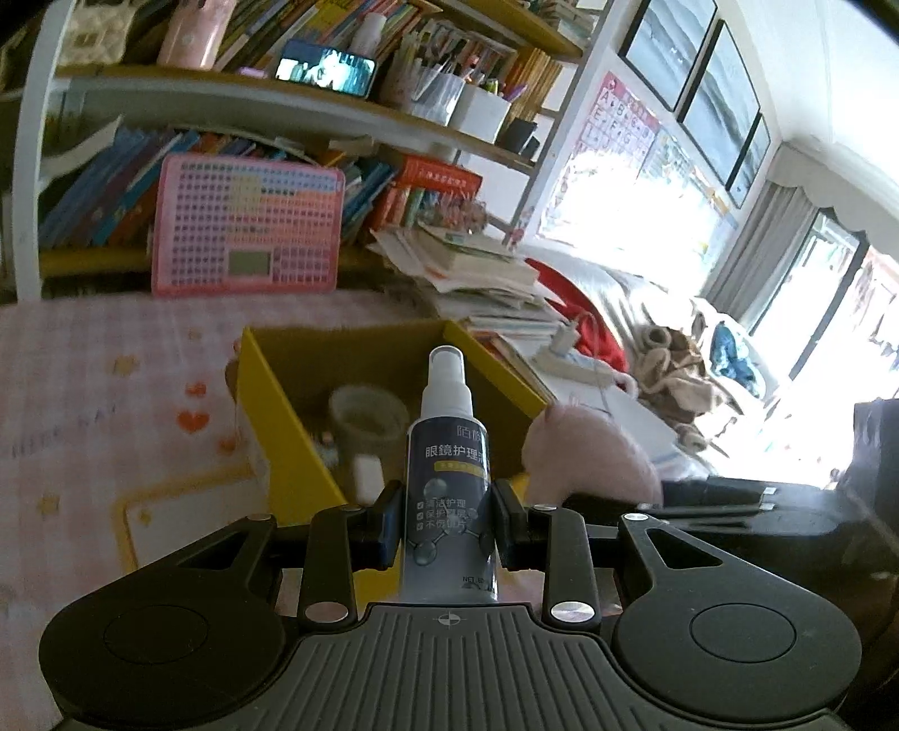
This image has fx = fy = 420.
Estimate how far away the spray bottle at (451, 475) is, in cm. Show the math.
Real size ~ 2.9 cm
Endpoints: (406, 473), (490, 477)
Size in the image = sqrt((490 - 406)**2 + (477 - 473)**2) = 84 px
Depth = focal length * real size / size in the image = 420 * 2.9 / 84 = 14.5 cm
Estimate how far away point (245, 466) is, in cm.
35.1
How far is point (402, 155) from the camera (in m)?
0.77
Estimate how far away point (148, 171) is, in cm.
45.2
